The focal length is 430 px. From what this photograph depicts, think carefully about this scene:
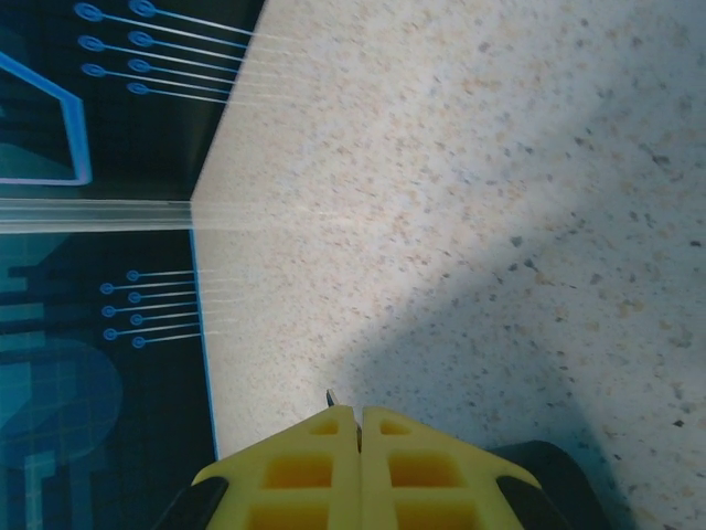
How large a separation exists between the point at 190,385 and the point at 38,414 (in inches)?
8.16

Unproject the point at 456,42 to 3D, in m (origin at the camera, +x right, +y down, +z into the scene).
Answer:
(0.039, -0.087, 0.164)

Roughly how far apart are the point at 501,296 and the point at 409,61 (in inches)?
4.35

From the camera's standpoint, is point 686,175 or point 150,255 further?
point 150,255

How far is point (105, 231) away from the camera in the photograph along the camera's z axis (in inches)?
27.57

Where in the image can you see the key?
(331, 398)

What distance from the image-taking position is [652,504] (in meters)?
0.112

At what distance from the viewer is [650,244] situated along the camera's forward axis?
4.27 inches

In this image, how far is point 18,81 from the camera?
1.346 feet

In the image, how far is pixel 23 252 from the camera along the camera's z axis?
2.121 feet

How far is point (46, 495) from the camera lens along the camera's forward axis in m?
0.593

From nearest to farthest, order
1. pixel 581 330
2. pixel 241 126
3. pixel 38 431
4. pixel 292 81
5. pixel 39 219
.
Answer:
pixel 581 330 < pixel 292 81 < pixel 241 126 < pixel 38 431 < pixel 39 219

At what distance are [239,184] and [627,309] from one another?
1.267 feet

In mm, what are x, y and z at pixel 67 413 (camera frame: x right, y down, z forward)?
(-420, 211, 626)

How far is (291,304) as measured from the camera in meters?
0.331

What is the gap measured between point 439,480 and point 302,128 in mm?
262

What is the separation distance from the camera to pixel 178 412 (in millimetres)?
693

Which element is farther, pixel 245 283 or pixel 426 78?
pixel 245 283
